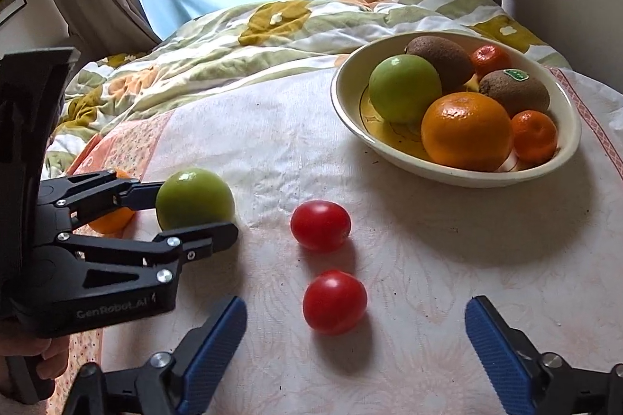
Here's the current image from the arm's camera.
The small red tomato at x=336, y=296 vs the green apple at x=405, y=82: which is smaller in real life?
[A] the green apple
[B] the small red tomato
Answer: B
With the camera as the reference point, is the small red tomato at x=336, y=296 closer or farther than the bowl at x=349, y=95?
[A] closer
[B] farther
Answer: A
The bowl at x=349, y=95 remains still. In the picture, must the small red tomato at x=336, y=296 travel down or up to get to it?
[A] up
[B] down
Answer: A
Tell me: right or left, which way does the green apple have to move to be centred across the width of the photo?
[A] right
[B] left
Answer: B
